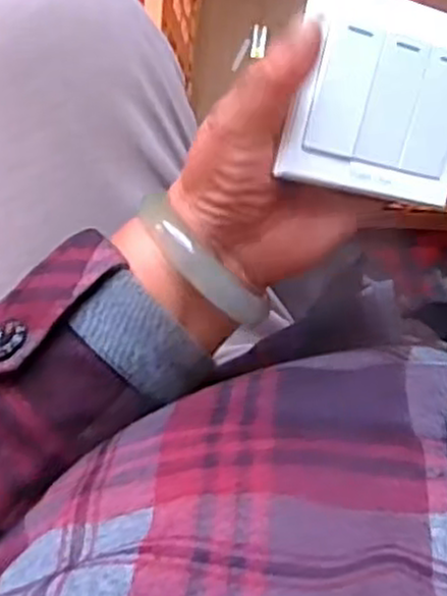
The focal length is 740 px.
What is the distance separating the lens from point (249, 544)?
235 mm

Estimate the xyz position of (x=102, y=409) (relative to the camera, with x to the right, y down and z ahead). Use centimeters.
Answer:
(-4.6, 4.1, 31.9)

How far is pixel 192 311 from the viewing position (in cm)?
33.2

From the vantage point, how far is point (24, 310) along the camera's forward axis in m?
0.318

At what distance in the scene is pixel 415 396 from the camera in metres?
0.295

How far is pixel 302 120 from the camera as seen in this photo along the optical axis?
288 mm

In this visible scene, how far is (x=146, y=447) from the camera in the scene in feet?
0.910

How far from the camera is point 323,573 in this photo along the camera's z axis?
0.758 ft

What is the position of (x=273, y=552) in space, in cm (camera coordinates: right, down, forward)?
(1.6, 7.2, 23.5)

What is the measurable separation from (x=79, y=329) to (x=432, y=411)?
14.1cm

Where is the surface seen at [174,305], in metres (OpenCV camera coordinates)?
(-0.019, 0.001, 0.318)

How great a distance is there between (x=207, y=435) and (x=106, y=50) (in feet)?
0.743

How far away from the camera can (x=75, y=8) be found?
0.386m

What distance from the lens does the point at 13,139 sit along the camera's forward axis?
1.274 feet
